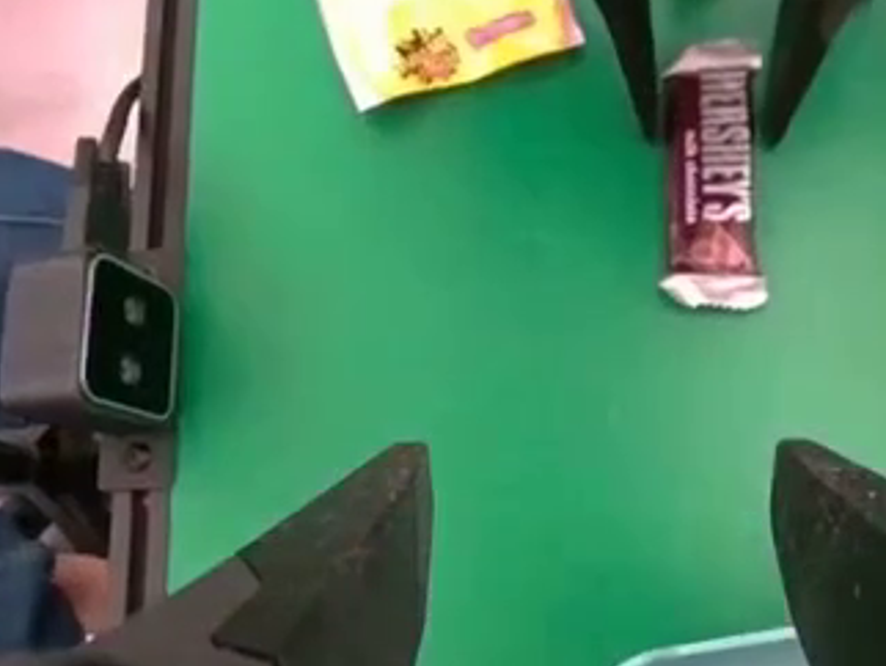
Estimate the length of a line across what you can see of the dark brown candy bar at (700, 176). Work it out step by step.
Physical size ~ 2.6 cm
Edge pixels: (667, 176), (752, 176)
Size in pixels = 752 - 667 = 85 px
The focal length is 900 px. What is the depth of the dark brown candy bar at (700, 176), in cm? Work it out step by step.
Depth = focal length * physical size / size in pixels = 900 * 2.6 / 85 = 27.5 cm
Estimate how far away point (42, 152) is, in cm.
117.8
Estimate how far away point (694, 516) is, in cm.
26.0
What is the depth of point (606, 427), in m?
0.269
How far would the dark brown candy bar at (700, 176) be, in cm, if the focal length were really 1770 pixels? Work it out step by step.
Depth = focal length * physical size / size in pixels = 1770 * 2.6 / 85 = 54.1 cm
